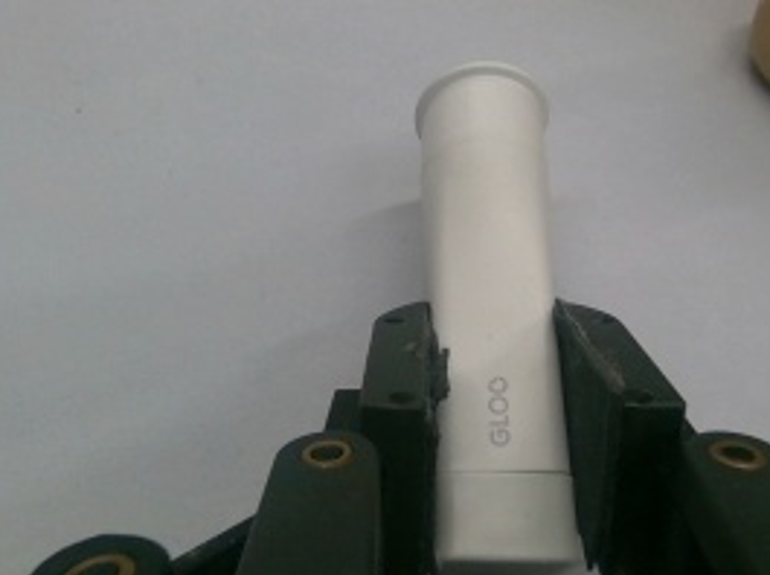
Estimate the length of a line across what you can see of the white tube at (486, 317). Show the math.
Physical size: about 1.6 cm
Opposite edges: (433, 319), (549, 315)
Size in pixels = sqrt((549 - 433)^2 + (319 - 315)^2) = 116 px
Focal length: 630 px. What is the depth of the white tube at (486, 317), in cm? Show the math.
Distance = focal length * physical size / size in pixels = 630 * 1.6 / 116 = 8.7 cm
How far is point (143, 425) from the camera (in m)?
0.112
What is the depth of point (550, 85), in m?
0.172
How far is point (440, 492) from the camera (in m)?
0.079
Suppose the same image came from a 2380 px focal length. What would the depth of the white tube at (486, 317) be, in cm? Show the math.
Distance = focal length * physical size / size in pixels = 2380 * 1.6 / 116 = 32.8 cm
